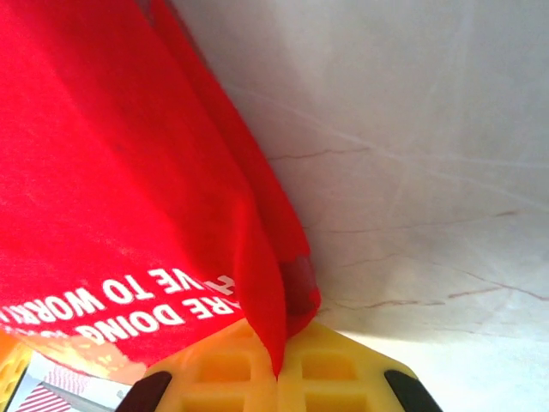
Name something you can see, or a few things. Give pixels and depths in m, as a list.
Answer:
- cloth [111,172]: 0.061 m

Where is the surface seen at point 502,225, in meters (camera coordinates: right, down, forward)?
(0.036, 0.003, 0.052)

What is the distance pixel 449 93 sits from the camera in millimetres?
43

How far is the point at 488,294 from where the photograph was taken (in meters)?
0.062

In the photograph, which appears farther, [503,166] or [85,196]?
[85,196]

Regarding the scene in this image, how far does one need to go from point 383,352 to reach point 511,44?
7.8 cm

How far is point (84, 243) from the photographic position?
7.7cm

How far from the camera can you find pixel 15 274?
0.091 metres

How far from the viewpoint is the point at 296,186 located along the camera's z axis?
63mm

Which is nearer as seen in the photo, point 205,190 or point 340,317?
point 205,190

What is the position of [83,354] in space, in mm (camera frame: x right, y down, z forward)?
(-66, 52, 118)

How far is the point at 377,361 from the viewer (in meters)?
0.065

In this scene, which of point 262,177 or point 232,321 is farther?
point 232,321

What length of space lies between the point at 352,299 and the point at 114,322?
0.068m

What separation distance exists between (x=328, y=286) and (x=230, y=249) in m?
0.027

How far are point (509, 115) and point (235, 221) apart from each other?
4.4 centimetres

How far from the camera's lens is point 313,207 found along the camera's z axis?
0.214 feet

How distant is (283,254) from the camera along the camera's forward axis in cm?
6.6
